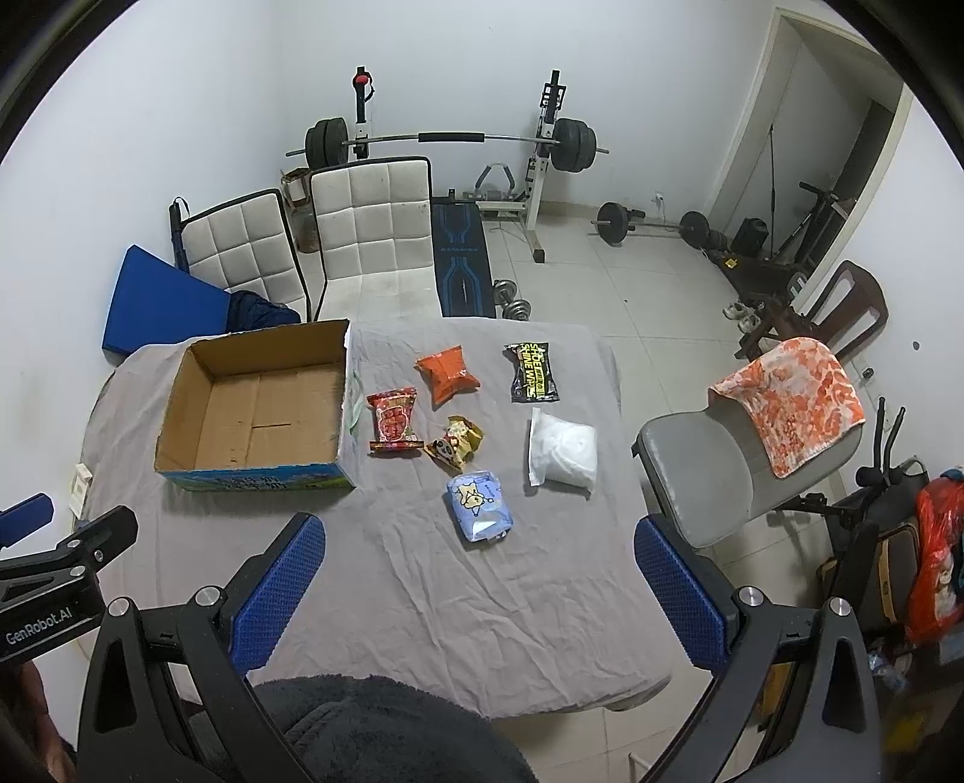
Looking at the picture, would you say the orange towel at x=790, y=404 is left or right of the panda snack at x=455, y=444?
right

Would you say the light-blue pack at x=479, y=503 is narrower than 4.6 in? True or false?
True.

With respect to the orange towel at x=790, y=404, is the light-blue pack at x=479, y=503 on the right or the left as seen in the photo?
left

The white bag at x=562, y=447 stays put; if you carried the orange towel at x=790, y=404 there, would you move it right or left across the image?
left

